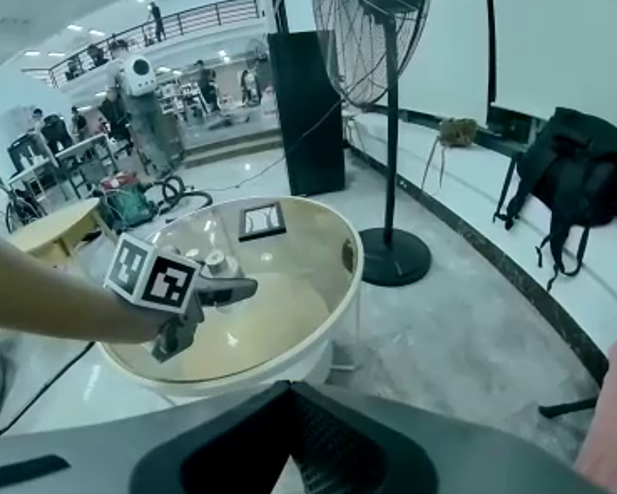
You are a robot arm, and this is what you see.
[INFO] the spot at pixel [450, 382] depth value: 69.5 centimetres
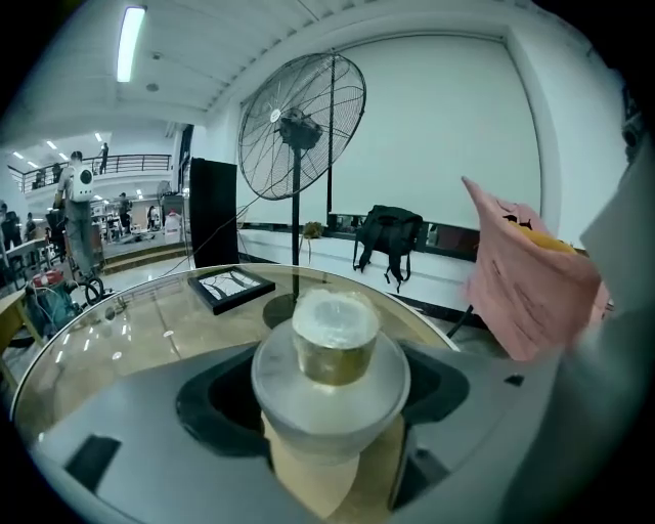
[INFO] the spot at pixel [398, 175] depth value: 105.2 centimetres
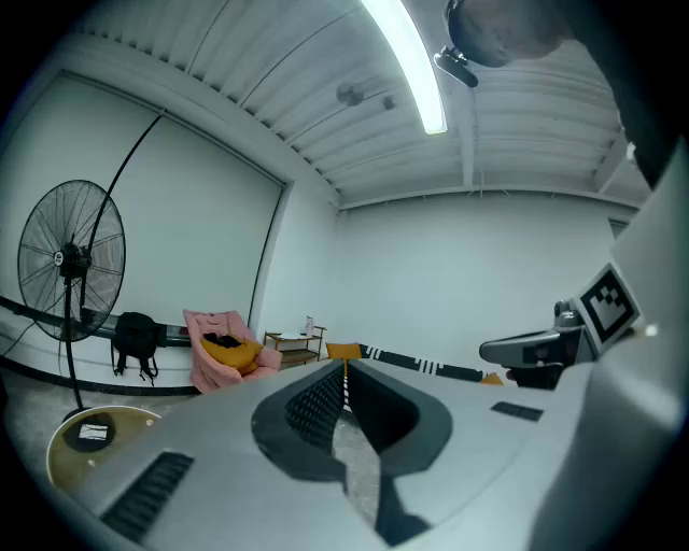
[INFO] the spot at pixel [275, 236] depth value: 189.0 centimetres
